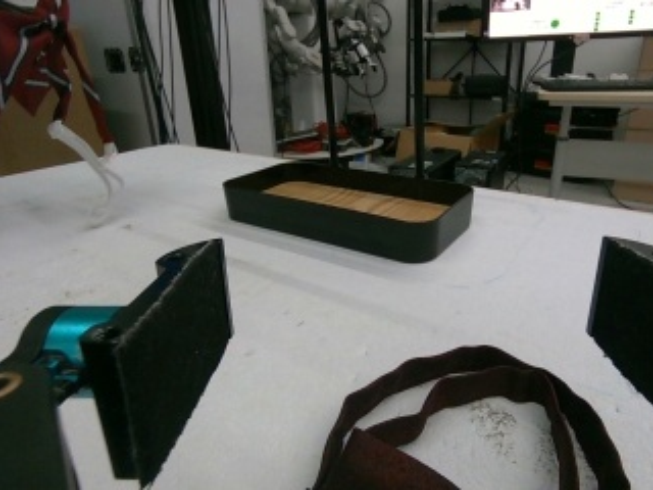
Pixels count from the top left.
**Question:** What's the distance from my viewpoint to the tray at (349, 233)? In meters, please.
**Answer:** About 0.317 m.

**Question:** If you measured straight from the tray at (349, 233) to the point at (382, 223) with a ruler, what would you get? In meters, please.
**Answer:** About 0.030 m.

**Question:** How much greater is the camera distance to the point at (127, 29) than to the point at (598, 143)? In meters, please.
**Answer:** About 0.448 m.

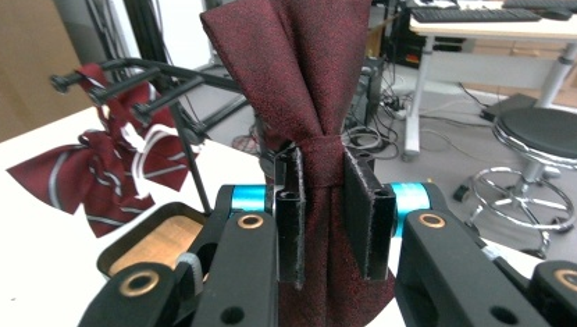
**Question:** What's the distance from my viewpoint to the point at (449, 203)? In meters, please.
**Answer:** About 1.245 m.

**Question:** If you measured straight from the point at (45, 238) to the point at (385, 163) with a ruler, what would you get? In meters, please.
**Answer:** About 1.379 m.

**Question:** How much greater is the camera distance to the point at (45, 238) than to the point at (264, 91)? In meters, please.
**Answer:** About 0.244 m.

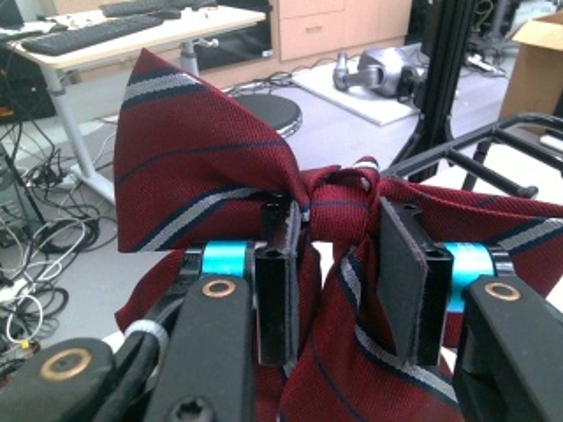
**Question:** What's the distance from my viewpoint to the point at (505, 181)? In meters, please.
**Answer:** About 0.181 m.

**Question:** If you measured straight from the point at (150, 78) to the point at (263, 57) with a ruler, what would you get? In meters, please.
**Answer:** About 2.810 m.

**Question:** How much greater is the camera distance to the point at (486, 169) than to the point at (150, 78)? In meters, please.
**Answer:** About 0.103 m.

